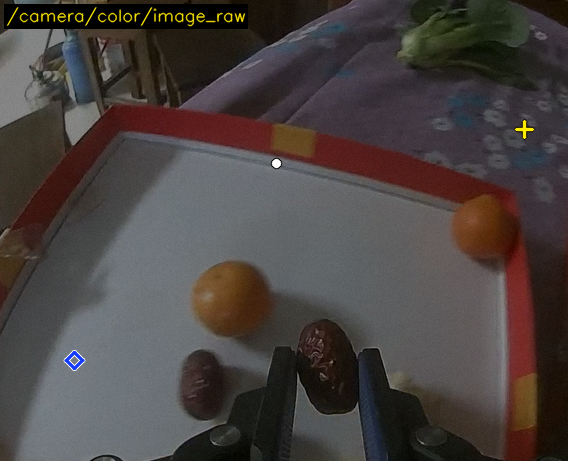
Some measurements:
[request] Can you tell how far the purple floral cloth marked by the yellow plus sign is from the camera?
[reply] Depth: 31.1 cm.
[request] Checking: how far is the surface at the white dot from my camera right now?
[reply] About 24.1 cm.
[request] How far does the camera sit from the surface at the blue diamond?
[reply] 16.1 cm from the camera.
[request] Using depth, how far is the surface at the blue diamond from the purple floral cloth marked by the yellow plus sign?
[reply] Around 38.3 cm, point to point.
